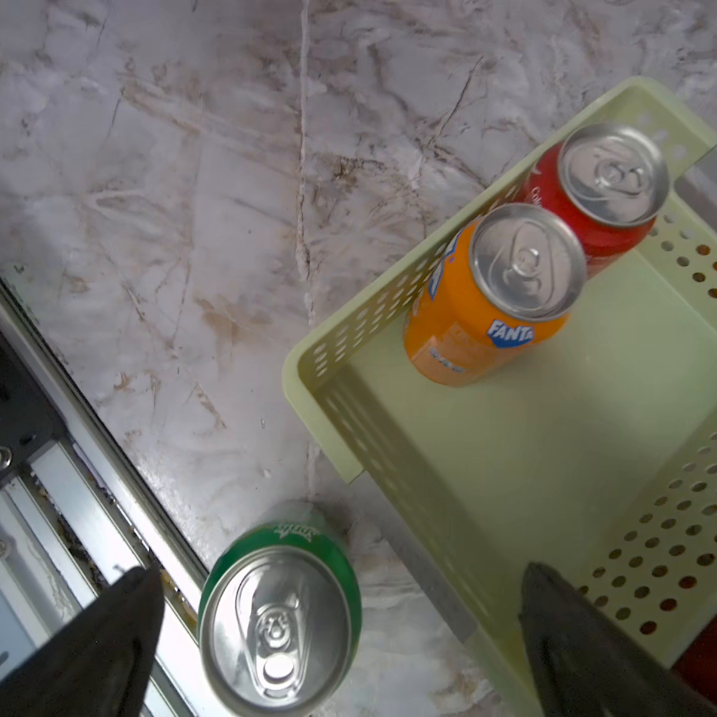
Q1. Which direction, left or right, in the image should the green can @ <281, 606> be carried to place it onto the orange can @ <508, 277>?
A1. right

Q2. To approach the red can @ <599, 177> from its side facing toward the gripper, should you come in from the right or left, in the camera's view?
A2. left

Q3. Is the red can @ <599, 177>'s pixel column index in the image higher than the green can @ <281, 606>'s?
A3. yes

